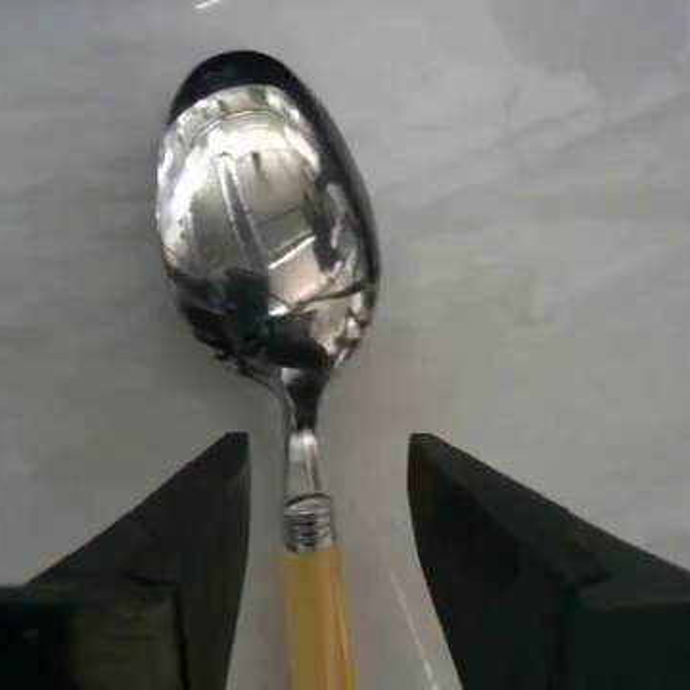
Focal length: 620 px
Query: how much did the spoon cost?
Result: can't tell from the photo
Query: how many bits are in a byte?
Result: eight bits
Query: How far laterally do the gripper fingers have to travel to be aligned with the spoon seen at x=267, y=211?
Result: left 0.011 meters
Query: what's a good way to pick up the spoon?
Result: grip it gently by the handle
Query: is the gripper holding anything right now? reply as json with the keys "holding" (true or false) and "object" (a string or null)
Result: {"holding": false, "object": null}
